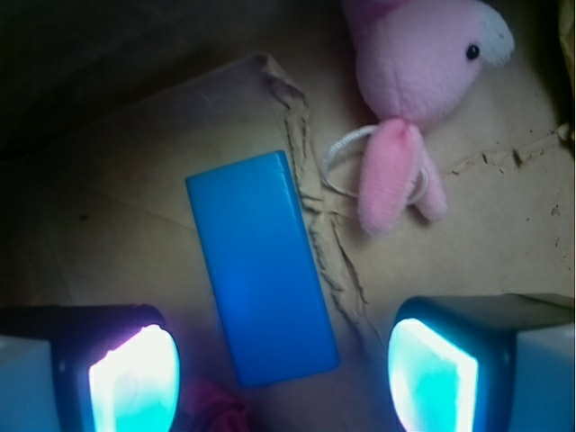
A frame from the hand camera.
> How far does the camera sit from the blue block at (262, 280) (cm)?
I'd say 10.5 centimeters.
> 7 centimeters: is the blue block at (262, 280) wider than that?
No.
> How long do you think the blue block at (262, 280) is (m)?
I'd say 0.079 meters.
